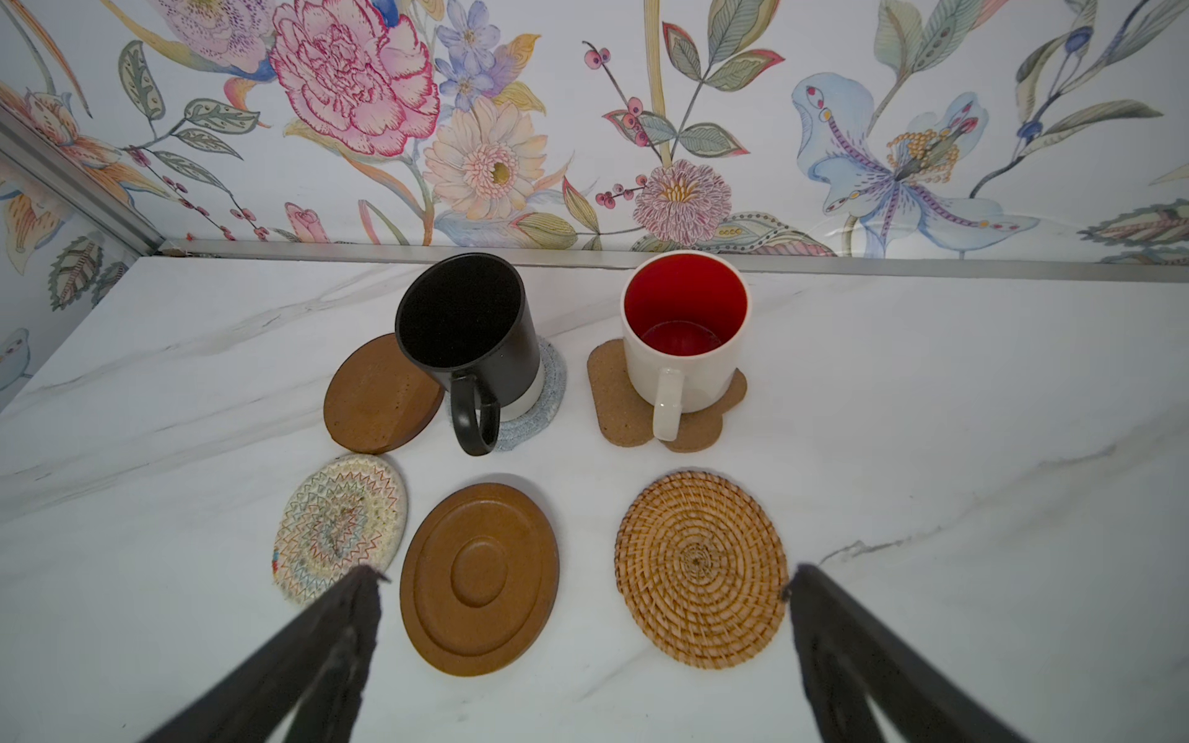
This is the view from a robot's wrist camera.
Query: Along the viewing direction, how far away is the free brown coaster at x=479, y=579? [cm]
Result: Around 28.0 cm.
Query: How much jaw opening does the free brown coaster at x=479, y=579 require? [cm]
Result: Just about 10.8 cm.
